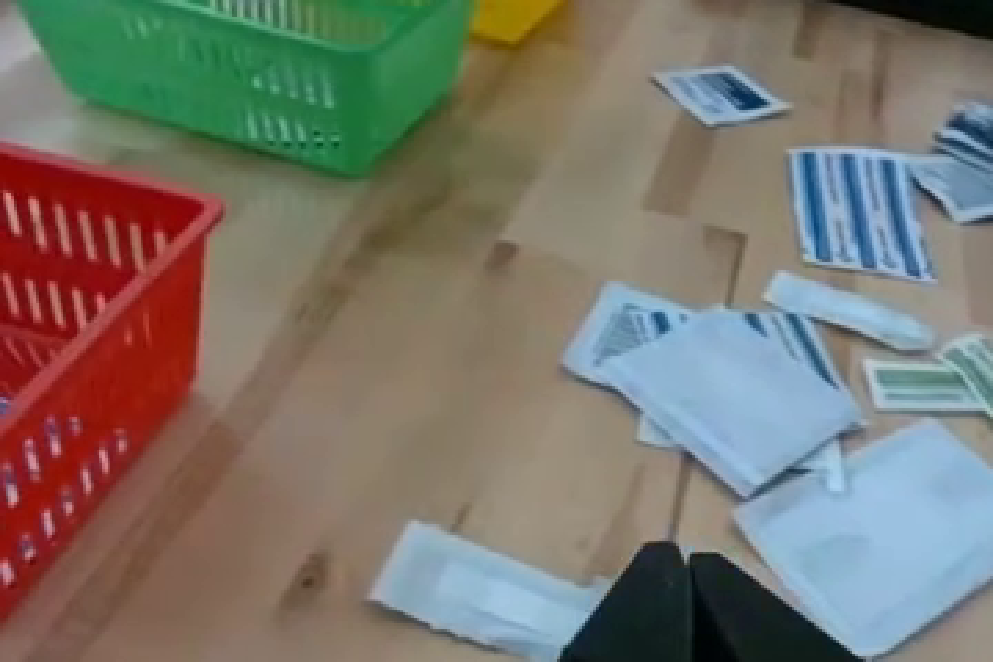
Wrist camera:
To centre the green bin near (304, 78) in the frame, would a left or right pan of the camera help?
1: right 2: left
2
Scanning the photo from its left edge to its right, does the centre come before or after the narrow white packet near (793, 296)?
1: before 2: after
1
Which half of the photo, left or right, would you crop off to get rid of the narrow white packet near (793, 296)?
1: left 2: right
2
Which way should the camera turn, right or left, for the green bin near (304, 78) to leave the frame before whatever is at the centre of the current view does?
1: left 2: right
2
